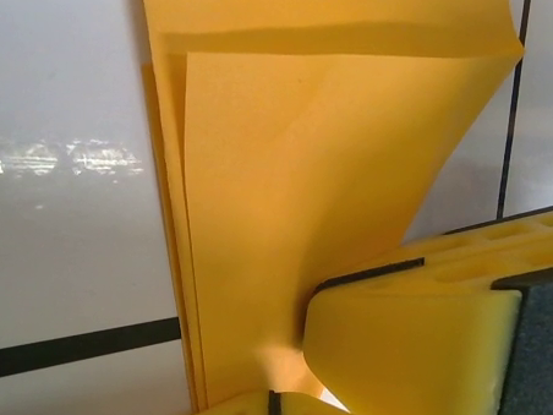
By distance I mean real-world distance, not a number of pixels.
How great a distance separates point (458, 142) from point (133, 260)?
0.288 feet

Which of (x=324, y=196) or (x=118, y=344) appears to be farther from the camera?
(x=324, y=196)

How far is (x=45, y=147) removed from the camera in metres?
0.06

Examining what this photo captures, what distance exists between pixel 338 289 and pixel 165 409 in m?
0.04

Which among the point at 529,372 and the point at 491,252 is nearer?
the point at 529,372

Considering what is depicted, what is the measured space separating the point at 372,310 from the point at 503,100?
0.09 metres

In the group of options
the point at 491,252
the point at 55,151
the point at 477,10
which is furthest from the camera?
the point at 477,10

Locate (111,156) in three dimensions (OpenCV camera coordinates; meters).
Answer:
(-0.023, -0.007, 0.069)

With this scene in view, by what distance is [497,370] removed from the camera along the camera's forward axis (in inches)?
2.59

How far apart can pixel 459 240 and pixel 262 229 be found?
46 mm

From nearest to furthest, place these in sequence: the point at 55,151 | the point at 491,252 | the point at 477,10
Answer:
the point at 55,151
the point at 491,252
the point at 477,10

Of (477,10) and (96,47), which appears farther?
(477,10)

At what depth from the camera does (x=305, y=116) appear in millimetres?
89

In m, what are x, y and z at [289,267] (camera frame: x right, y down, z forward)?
(0.002, 0.011, 0.092)

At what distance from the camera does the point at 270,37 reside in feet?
0.27

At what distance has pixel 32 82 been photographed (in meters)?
0.06

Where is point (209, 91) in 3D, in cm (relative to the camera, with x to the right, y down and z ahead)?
(-1.0, -1.8, 7.6)

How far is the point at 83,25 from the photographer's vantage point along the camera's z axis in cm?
6.5

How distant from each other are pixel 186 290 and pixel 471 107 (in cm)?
8.8

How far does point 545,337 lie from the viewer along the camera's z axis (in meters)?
0.06

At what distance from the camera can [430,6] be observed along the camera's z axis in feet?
0.36

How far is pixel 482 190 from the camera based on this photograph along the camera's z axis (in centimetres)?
13.7

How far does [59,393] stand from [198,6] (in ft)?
0.20
